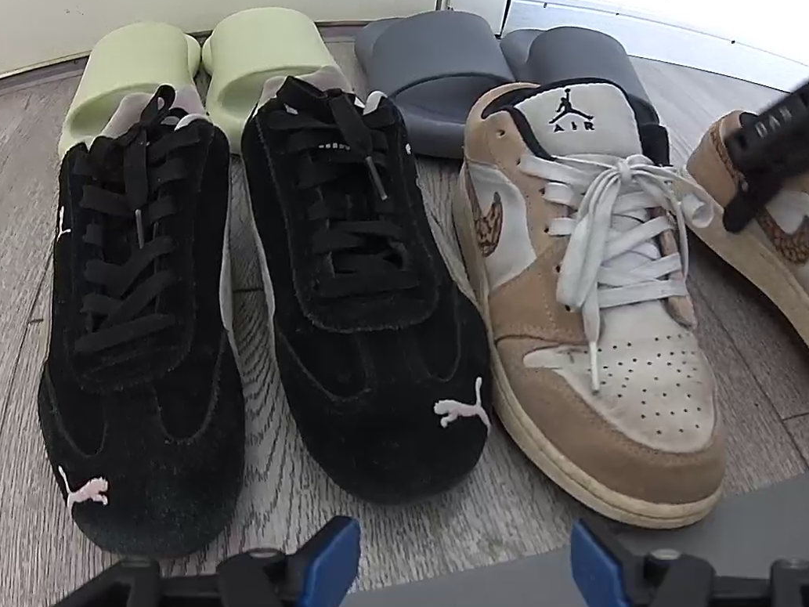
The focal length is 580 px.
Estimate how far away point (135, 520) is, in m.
0.171
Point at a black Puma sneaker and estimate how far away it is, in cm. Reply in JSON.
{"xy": [142, 406], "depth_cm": 18.3}
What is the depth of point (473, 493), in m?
0.233
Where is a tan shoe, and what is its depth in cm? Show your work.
Pixel: (568, 222)
Opposite edges: (484, 314), (688, 297)
Size in the image = sqrt((688 - 484)^2 + (314 - 297)^2) = 205 px
Real size: about 9.1 cm
Distance from the camera = focal length * real size / size in the image = 580 * 9.1 / 205 = 25.7 cm
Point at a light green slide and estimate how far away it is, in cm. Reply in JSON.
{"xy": [255, 46], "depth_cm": 35.3}
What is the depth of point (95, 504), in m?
0.171
